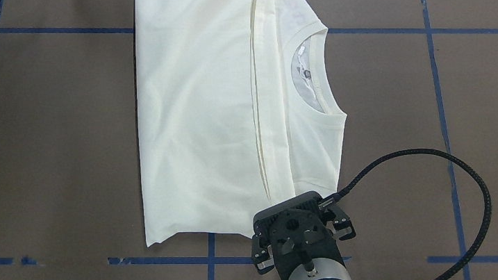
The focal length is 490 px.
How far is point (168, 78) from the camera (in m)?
0.852
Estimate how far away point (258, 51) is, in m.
0.871
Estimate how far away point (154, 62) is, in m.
0.864
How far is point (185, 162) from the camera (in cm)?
79.6
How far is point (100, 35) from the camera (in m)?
0.892
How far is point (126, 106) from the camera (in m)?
0.849
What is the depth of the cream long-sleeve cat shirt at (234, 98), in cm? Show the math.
Endpoints: (137, 110), (331, 87)
True span ≈ 34.0 cm
Apparent span = √((331 − 137)² + (110 − 87)²) = 195 px
Depth = focal length × true span ÷ apparent span = 490 × 34.0 ÷ 195 = 85.4 cm
